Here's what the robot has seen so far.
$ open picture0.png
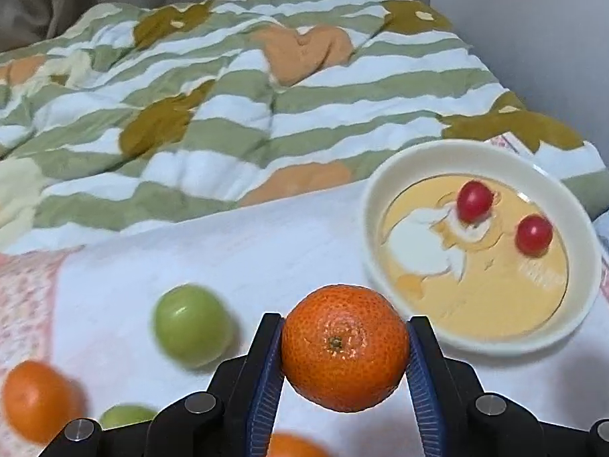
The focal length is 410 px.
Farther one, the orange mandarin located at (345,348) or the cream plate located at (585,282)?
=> The cream plate
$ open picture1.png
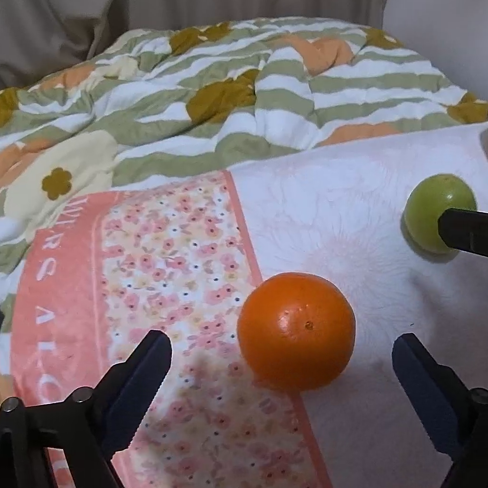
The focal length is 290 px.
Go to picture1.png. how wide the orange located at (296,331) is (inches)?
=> 2.2 inches
